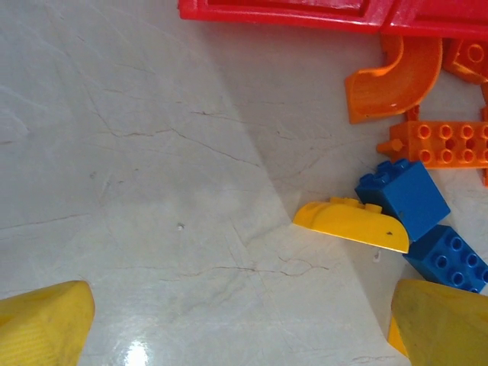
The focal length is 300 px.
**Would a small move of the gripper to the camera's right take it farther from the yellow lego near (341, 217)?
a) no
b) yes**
a) no

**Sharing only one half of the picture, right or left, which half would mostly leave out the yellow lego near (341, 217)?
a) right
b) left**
b) left

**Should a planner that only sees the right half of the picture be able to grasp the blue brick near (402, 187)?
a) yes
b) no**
a) yes

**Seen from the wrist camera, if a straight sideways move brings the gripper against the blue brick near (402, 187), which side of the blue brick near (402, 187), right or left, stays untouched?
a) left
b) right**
b) right

